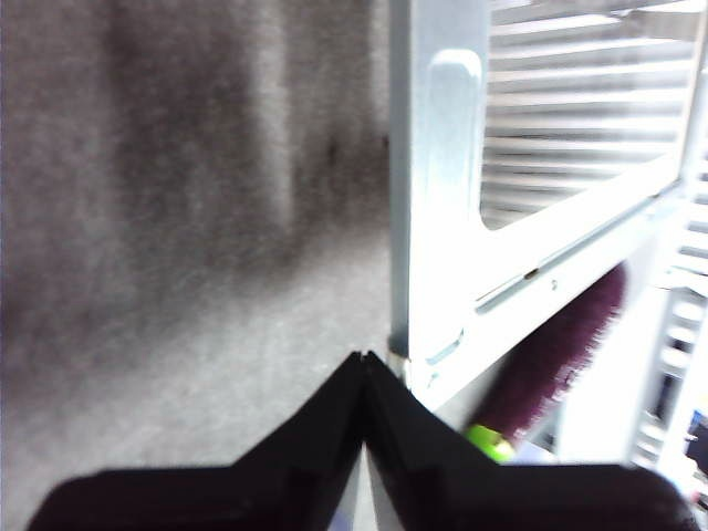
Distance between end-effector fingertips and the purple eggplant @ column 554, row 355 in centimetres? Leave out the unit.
19.5

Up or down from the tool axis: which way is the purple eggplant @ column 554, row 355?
down

